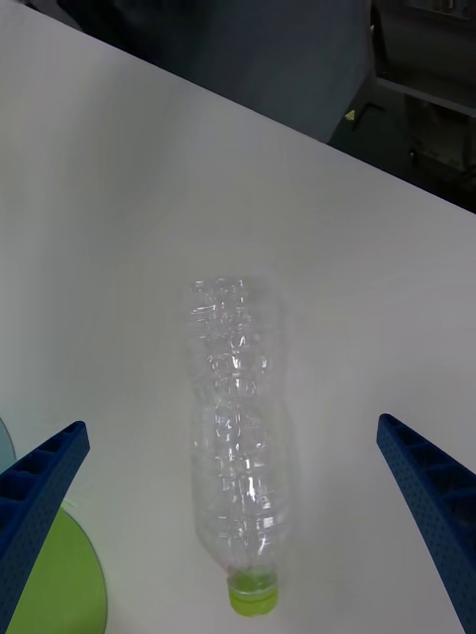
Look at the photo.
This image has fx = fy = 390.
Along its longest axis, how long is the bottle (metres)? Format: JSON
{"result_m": 0.212}
